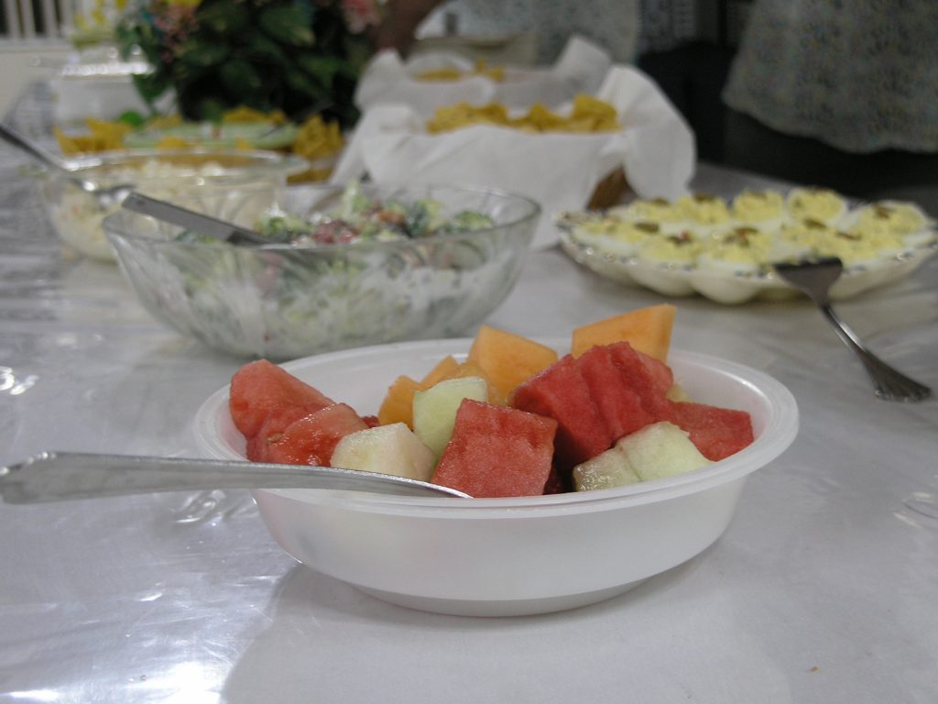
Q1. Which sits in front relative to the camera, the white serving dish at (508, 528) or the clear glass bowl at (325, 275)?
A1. I'd say the white serving dish.

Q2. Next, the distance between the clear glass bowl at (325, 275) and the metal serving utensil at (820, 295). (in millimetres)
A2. Estimated: 308 millimetres.

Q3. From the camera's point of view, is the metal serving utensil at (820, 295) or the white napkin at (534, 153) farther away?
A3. Probably the white napkin.

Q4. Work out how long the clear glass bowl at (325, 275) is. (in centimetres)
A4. That's around 21.5 centimetres.

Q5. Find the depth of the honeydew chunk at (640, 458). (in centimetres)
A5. It's roughly 60.8 centimetres from the lens.

